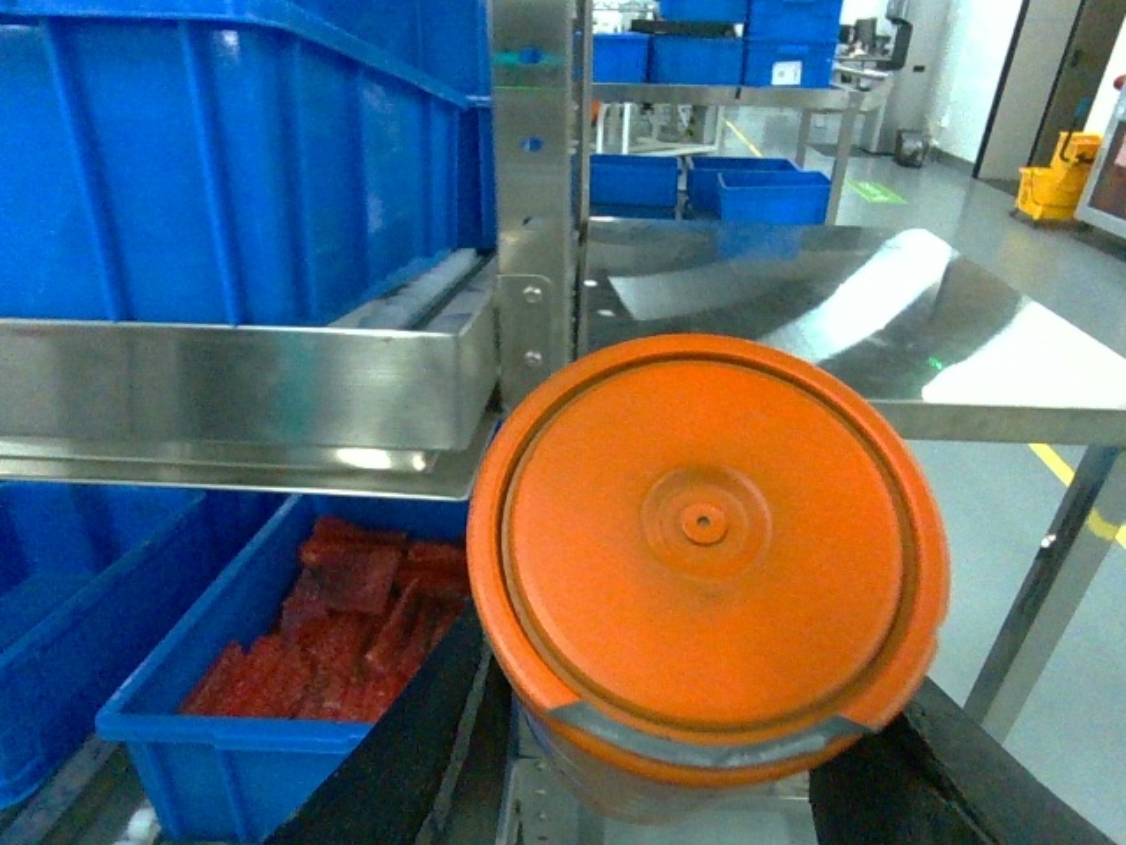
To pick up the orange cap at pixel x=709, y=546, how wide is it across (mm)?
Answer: Probably around 42 millimeters.
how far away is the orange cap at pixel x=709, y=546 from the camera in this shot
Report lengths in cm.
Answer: Roughly 6.4 centimeters.
